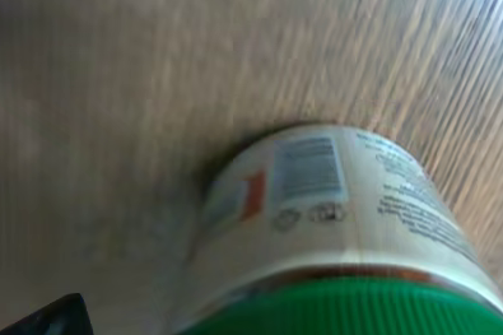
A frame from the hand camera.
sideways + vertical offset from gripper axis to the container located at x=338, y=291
Right: 0cm; up: 3cm.
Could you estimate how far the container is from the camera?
5cm.
